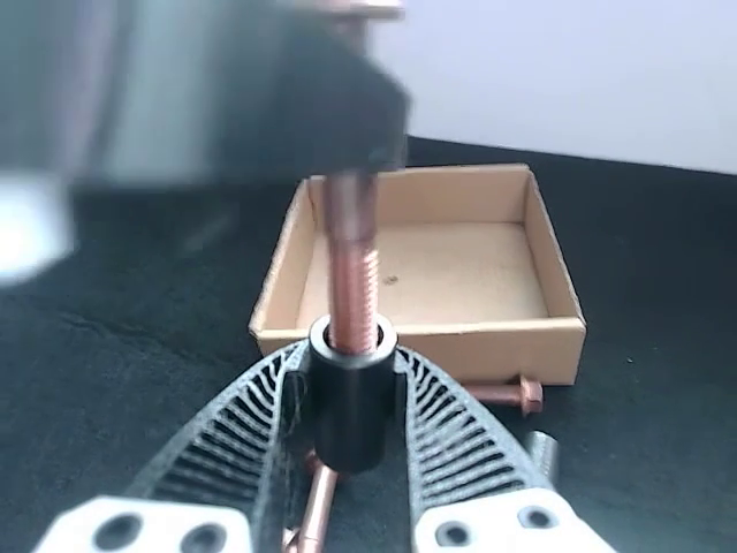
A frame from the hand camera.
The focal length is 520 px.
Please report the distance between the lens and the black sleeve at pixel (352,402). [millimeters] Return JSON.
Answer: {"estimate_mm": 116}
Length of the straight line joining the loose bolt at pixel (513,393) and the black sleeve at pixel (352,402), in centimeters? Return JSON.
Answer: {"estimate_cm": 15.9}
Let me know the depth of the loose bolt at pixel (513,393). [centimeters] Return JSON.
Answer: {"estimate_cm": 25.3}
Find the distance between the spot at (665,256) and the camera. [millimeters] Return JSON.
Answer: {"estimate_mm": 335}
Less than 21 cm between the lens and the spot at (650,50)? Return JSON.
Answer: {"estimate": false}
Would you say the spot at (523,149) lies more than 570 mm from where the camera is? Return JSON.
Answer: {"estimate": false}
